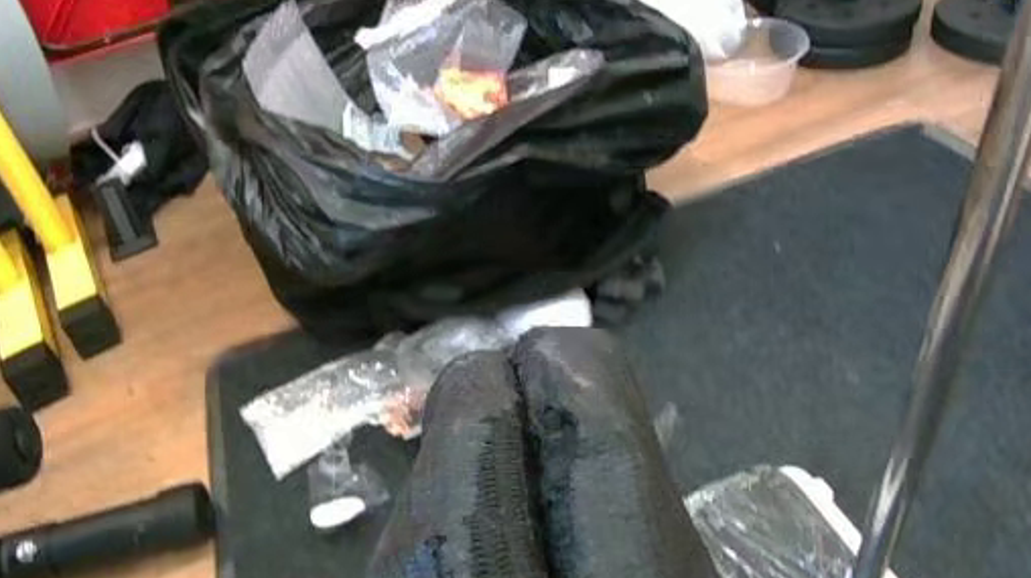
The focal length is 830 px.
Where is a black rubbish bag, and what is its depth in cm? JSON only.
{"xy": [370, 250], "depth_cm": 70.1}
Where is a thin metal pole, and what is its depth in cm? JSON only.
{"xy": [987, 209], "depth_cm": 33.9}
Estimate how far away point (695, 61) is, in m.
0.838
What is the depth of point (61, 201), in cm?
116.7
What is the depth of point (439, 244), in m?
0.757
